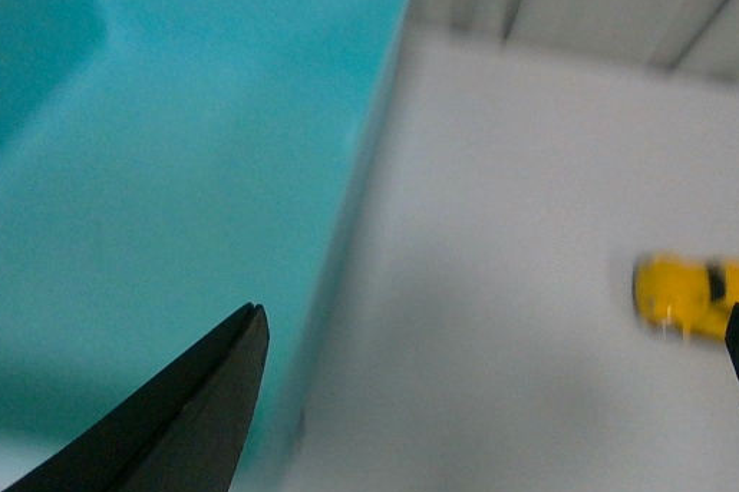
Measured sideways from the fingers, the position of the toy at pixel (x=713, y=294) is 15 cm to the right.
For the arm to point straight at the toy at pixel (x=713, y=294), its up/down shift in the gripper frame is 14 cm down.
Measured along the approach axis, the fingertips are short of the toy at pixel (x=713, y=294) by 17 cm.
